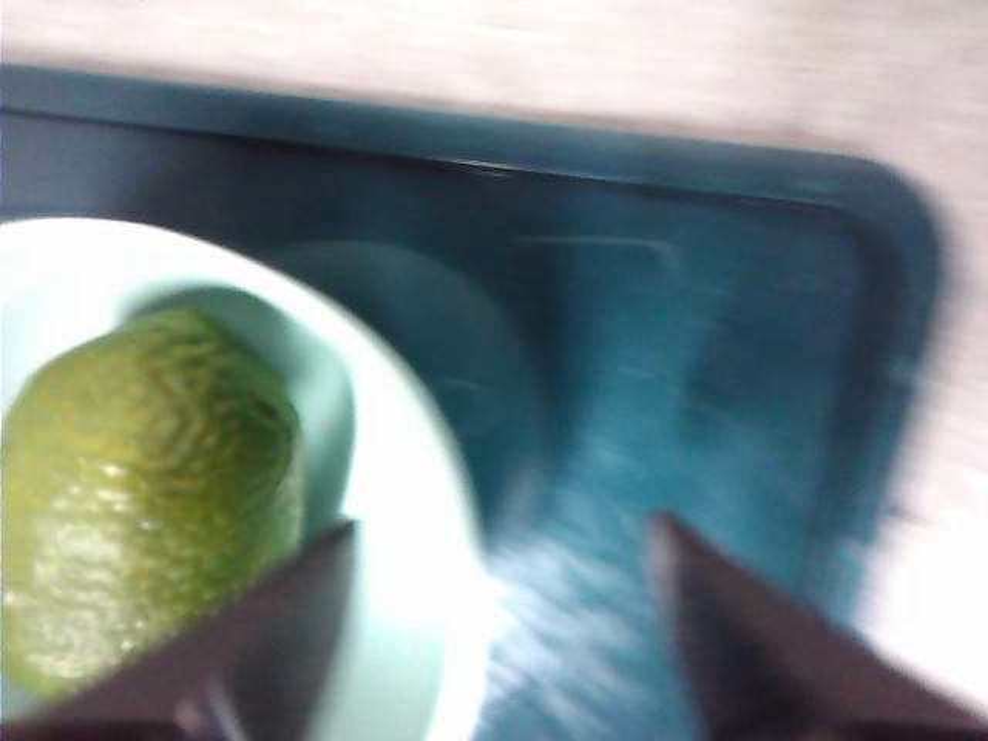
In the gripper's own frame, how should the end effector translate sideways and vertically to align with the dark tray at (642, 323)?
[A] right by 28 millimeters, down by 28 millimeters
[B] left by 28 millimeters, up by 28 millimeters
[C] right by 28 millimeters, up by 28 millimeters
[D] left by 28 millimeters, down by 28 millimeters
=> C
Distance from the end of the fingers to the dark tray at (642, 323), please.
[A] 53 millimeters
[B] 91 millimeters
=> A
